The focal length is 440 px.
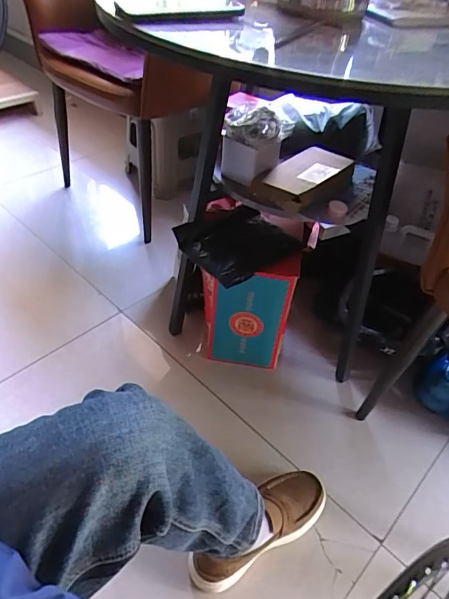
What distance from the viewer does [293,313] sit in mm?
1149

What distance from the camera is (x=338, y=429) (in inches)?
36.70

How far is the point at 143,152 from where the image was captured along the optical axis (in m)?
1.426

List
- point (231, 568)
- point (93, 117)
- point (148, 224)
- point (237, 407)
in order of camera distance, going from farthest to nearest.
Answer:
1. point (93, 117)
2. point (148, 224)
3. point (237, 407)
4. point (231, 568)

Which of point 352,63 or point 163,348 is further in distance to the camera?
point 163,348

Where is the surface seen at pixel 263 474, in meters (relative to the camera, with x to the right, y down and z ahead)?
(0.077, 0.347, 0.875)

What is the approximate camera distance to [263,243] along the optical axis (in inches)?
34.50

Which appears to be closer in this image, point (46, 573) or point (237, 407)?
point (46, 573)

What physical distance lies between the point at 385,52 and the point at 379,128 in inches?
8.08

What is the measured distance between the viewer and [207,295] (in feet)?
3.098

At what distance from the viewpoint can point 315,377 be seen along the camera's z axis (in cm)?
102.8

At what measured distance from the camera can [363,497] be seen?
845 millimetres

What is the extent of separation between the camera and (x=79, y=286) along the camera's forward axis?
123.1 cm

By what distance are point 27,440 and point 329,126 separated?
0.808 meters

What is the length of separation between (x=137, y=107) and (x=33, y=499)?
984 millimetres

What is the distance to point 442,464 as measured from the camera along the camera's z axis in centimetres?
89.8

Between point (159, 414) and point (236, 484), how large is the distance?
9.11 inches

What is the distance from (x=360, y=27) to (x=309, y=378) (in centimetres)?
69.8

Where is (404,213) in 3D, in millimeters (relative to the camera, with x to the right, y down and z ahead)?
(440, -211, 1074)

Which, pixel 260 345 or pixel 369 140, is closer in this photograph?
pixel 369 140

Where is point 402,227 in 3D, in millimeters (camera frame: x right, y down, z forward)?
(438, -177, 1084)

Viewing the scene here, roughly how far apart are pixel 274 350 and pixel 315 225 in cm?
31.5

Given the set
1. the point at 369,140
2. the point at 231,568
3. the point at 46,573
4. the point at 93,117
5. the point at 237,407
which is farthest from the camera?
the point at 93,117
